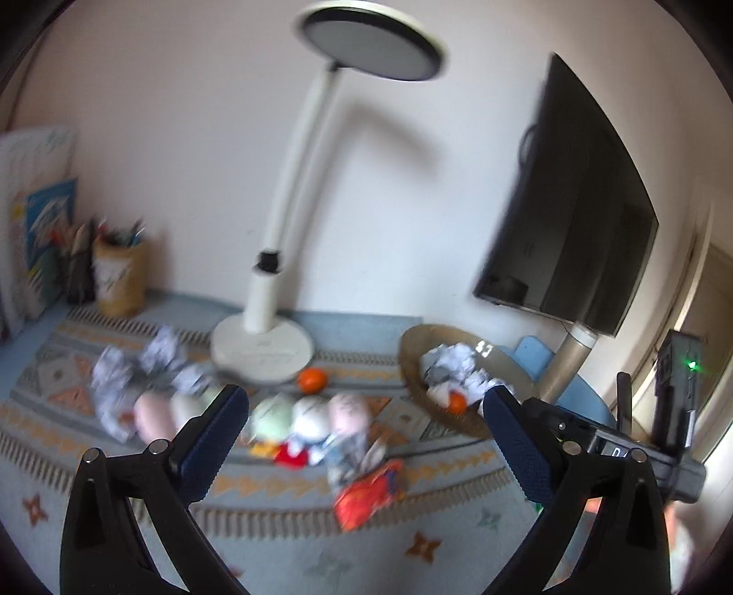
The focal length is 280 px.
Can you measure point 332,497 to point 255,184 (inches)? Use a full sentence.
As the crow flies, point 332,497 to point 255,184 is 17.3 inches.
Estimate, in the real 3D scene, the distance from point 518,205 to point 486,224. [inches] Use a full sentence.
The direct distance between point 518,205 and point 486,224 works out to 4.7 inches.
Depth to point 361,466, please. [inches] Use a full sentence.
Looking through the camera, point 361,466 is about 10.0 inches away.
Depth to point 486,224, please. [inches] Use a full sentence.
Point 486,224 has a depth from the camera of 21.2 inches.
